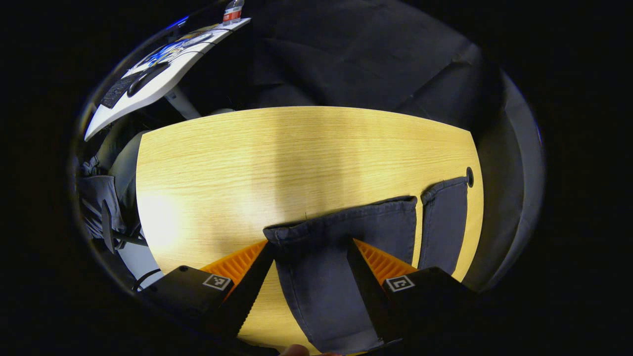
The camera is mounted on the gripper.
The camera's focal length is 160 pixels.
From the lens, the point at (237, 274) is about 80 millimeters away.
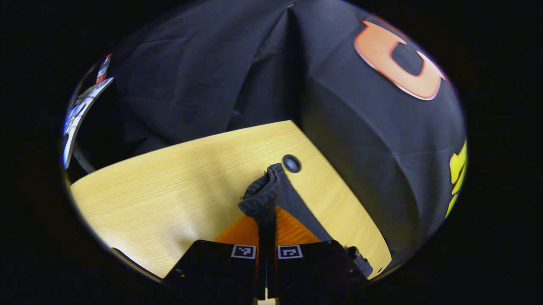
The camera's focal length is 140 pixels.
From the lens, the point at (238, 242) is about 68 millimeters away.
